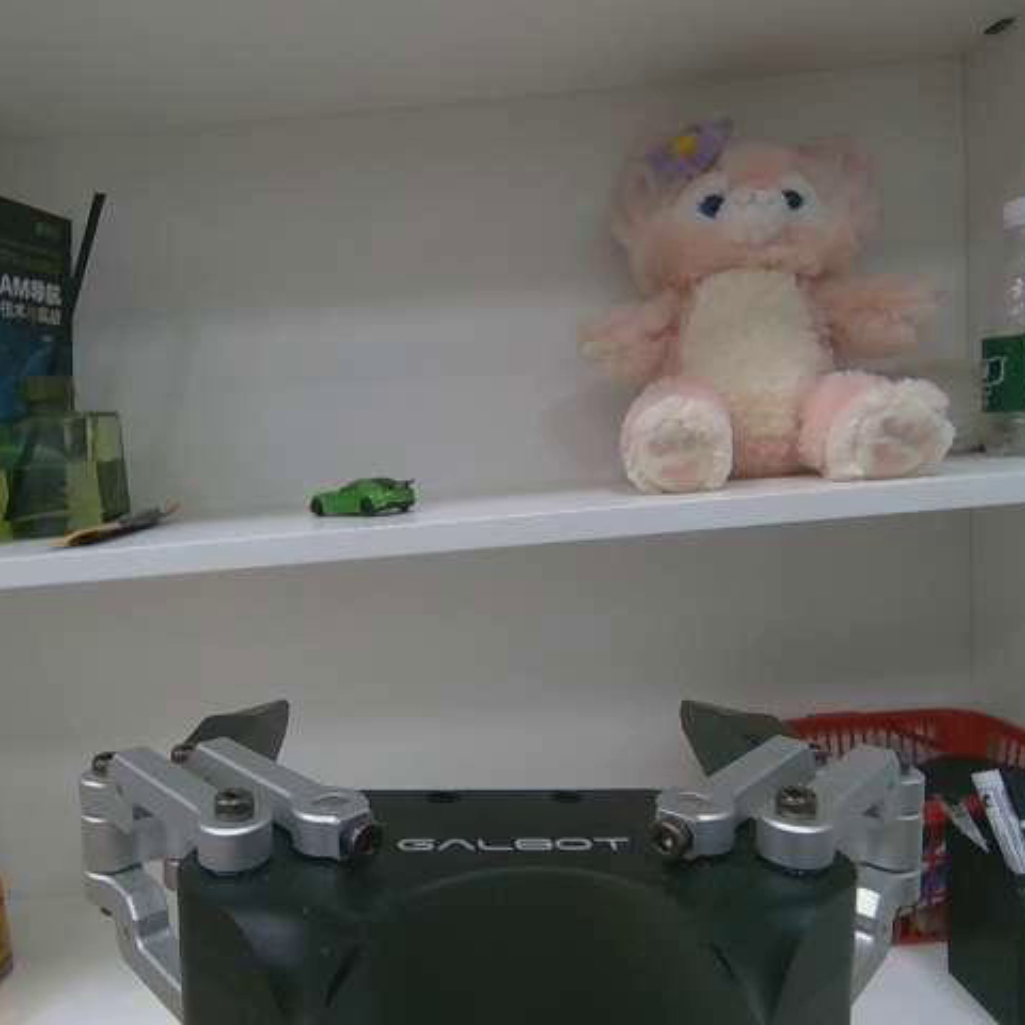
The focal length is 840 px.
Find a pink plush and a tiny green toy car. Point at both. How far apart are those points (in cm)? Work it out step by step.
Pink plush: at (742, 233), depth ≈ 59.6 cm
Tiny green toy car: at (370, 496), depth ≈ 55.6 cm
Gap across the image ≈ 32.2 cm
Depth gap = 59.6 - 55.6 = 4.0 cm
Total distance = √(gap across the image² + depth gap²) = √(32.2² + 4.0²) = 32.4 cm
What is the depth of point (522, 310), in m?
0.717
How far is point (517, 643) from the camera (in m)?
0.751
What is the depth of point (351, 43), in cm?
57.5
